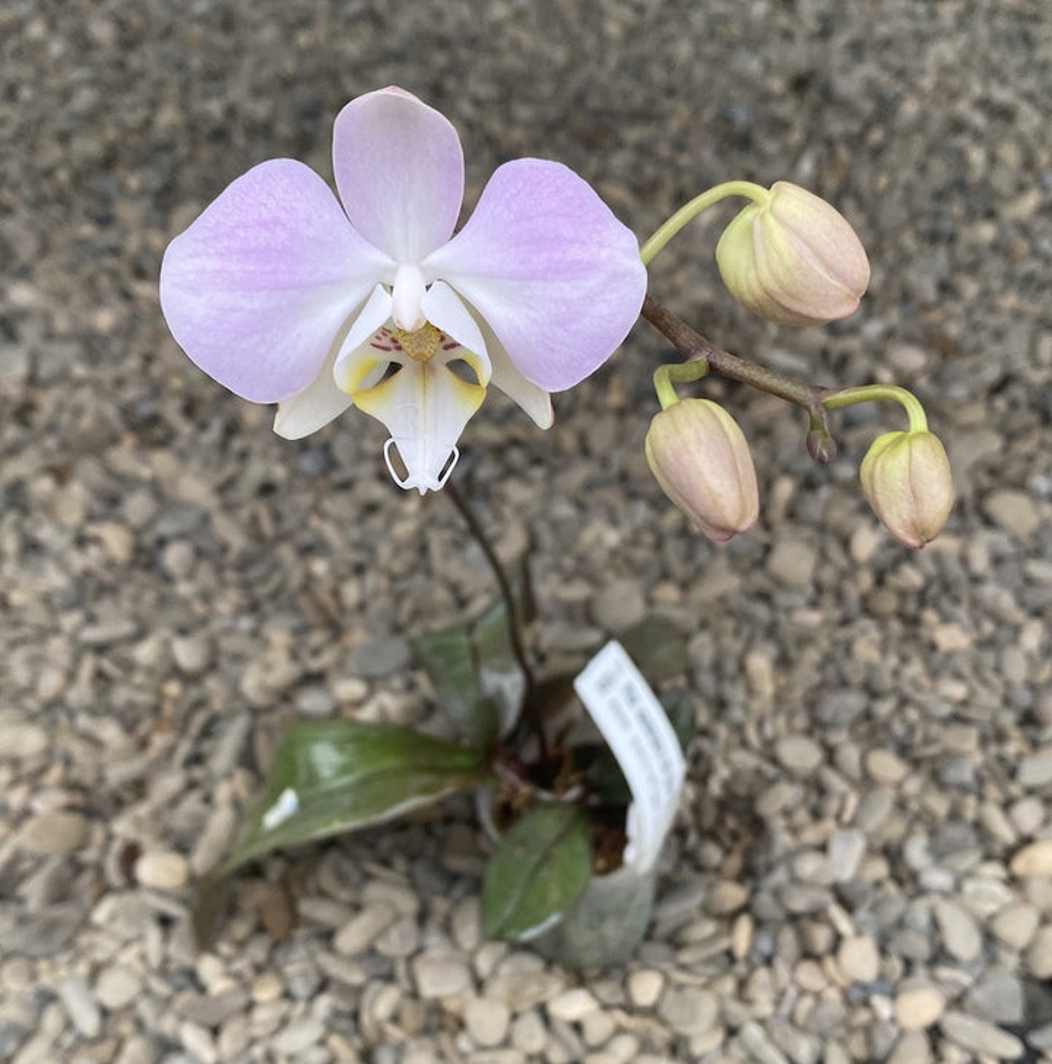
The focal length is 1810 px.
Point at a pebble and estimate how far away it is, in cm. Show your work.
Pixel: (981, 1036)
Edges: (941, 1020), (1023, 1053)
Size in pixels = √((1023 - 941)² + (1053 - 1020)²) = 88 px
Actual size ≈ 2.3 cm
Distance = focal length · actual size / size in pixels = 1810 · 2.3 / 88 = 47.3 cm
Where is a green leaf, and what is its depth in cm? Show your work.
Pixel: (339, 791)
Edges: (199, 884), (477, 750)
Size in pixels = √((477 - 199)² + (884 - 750)²) = 309 px
Actual size ≈ 8.2 cm
Distance = focal length · actual size / size in pixels = 1810 · 8.2 / 309 = 48.0 cm
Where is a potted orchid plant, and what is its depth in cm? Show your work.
Pixel: (424, 380)
Edges: (431, 110), (585, 965)
Size in pixels = √((585 - 431)² + (965 - 110)²) = 869 px
Actual size ≈ 17.6 cm
Distance = focal length · actual size / size in pixels = 1810 · 17.6 / 869 = 36.7 cm
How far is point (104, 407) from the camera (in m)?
0.646
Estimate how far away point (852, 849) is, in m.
0.517
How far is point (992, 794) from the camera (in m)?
0.526
